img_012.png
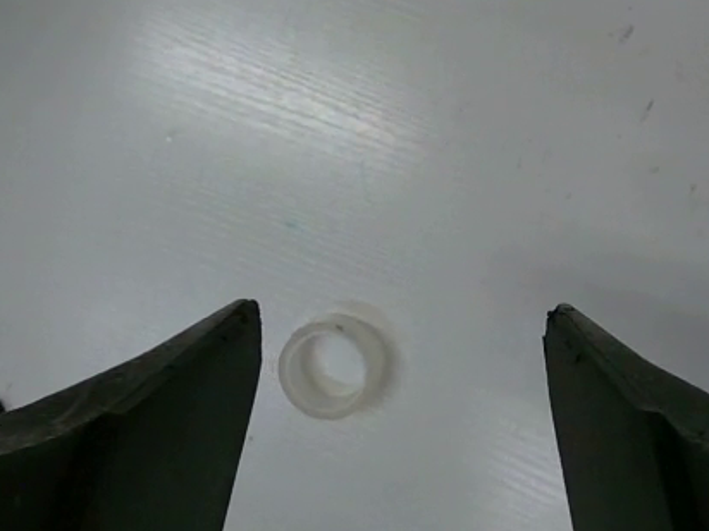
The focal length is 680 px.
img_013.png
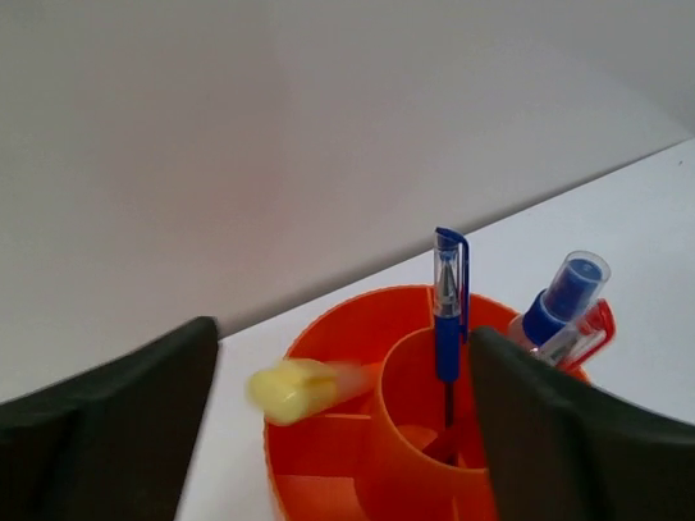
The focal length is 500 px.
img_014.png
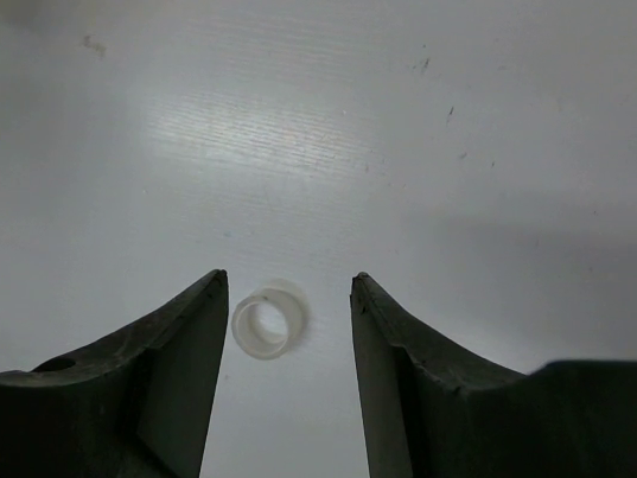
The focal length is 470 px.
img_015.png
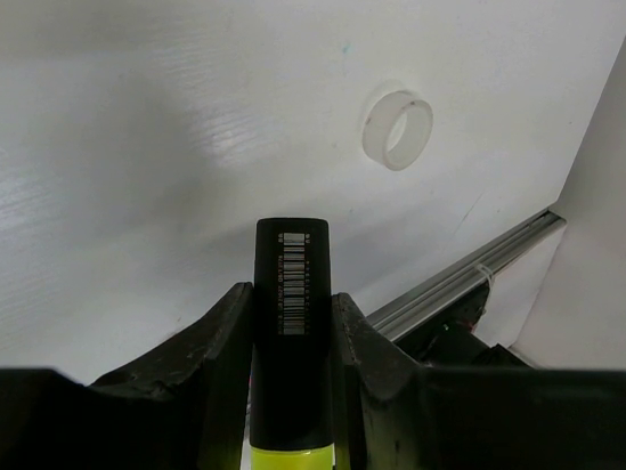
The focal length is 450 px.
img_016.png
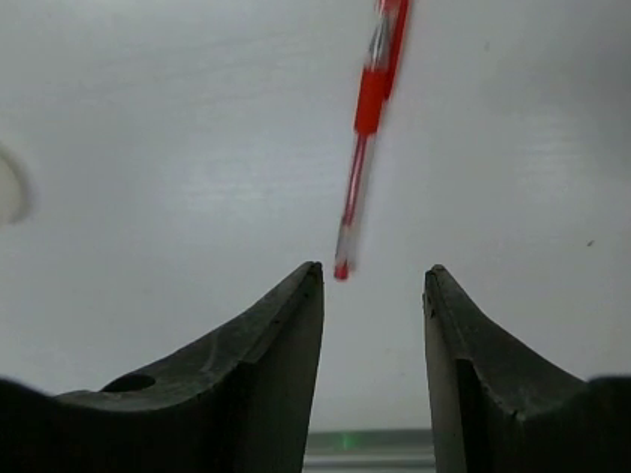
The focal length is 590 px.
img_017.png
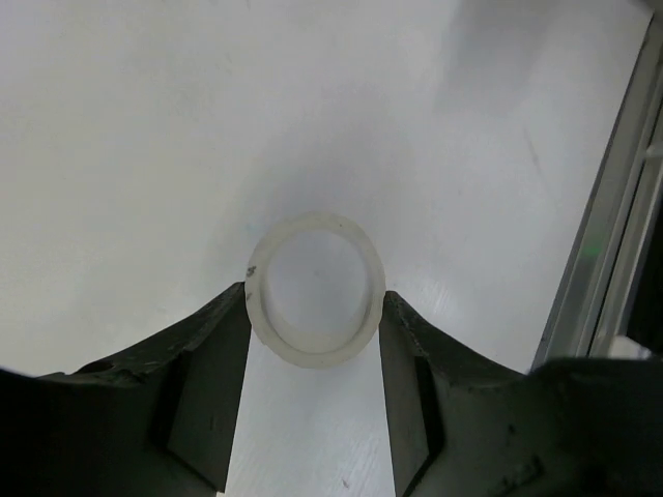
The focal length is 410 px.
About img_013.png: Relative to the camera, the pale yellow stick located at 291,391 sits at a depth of 0.184 m.
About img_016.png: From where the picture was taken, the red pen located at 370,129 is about 0.256 m away.
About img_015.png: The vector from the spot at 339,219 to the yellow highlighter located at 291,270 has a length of 0.196 m.
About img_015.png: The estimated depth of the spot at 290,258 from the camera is 0.145 m.
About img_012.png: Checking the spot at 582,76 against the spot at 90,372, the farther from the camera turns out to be the spot at 90,372.
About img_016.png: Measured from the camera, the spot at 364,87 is 0.246 m away.
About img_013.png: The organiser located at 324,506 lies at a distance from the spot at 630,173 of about 0.465 m.
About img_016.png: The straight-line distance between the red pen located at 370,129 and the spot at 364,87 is 0.019 m.
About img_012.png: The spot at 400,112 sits 0.331 m from the camera.
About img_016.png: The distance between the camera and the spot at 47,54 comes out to 0.280 m.
